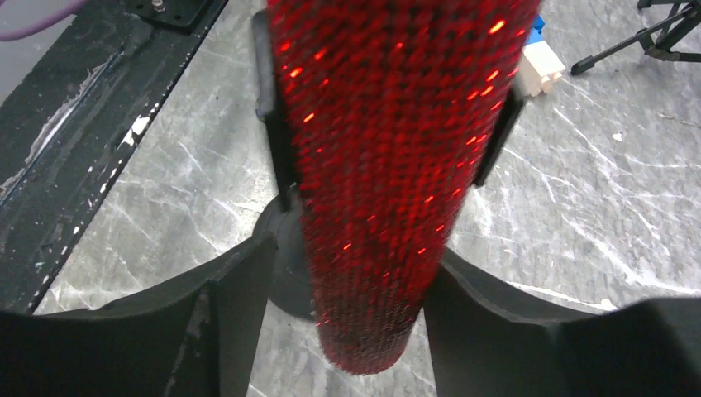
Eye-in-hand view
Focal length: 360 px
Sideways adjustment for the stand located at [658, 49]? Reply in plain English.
Looks like 331 millimetres to the right.
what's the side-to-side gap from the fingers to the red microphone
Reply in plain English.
Probably 12 millimetres to the right.
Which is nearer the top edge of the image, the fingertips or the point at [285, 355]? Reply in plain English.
The fingertips are nearer the top of the image than the point at [285, 355].
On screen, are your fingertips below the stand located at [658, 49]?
Yes.
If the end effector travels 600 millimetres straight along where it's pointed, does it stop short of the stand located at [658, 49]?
No
